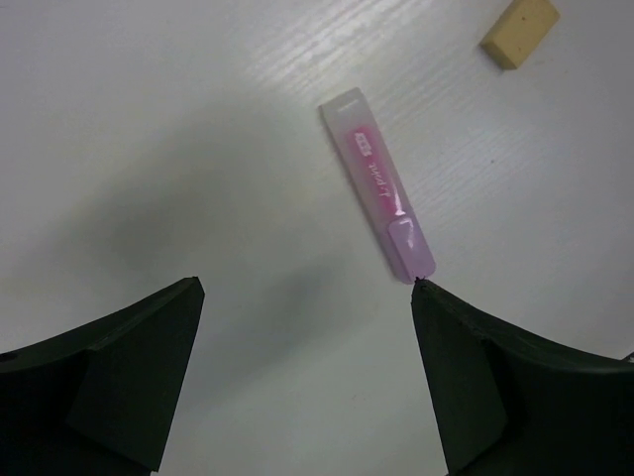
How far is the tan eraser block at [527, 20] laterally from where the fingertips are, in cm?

right 11.3 cm

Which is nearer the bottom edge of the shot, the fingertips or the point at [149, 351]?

the point at [149, 351]

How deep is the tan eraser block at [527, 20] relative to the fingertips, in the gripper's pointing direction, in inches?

~5.0 in

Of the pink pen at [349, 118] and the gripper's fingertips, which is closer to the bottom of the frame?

the gripper's fingertips

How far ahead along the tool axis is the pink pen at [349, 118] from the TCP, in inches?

~3.9 in

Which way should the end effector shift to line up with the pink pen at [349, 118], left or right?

right

